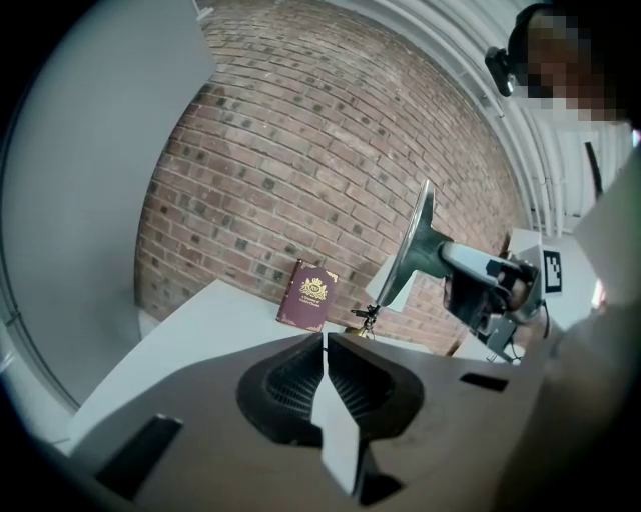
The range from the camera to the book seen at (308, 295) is 50.3 centimeters.
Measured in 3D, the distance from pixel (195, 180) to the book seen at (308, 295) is 59.1 centimeters.
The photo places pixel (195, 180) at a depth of 42.1 centimeters.
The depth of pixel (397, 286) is 17.8 centimeters.
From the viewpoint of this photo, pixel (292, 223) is 52.5 centimeters away.
